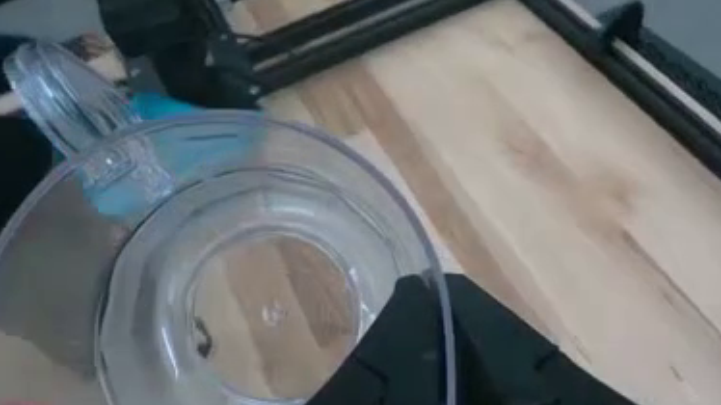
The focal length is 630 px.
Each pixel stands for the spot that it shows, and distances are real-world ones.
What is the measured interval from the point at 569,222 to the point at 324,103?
273 mm

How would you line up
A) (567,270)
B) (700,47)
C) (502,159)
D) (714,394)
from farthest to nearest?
(700,47) → (502,159) → (567,270) → (714,394)

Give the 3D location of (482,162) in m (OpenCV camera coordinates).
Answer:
(0.110, -0.036, 0.565)

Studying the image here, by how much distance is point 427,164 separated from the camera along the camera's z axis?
574mm

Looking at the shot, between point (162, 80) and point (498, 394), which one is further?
point (162, 80)

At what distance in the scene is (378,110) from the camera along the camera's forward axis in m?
0.625

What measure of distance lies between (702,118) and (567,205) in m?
0.147

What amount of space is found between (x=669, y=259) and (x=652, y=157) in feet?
0.337

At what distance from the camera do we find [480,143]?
0.578 meters

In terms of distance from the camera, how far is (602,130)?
564 millimetres

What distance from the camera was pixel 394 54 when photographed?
2.205 feet

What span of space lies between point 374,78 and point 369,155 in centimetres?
10.8

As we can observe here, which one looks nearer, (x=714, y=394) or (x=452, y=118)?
(x=714, y=394)

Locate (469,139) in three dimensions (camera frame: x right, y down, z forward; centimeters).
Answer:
(10.1, -5.9, 58.3)

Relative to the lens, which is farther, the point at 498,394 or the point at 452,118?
the point at 452,118

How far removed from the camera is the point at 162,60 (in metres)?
0.600

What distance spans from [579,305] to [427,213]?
145 millimetres

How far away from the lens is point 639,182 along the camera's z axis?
52.5 cm

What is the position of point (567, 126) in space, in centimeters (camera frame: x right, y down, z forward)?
(19.1, -7.0, 57.4)

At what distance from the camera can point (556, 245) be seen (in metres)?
0.503

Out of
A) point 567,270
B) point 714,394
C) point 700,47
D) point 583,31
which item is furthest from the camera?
point 700,47

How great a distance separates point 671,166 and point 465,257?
19.6cm

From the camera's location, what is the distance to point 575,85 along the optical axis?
60.2 cm
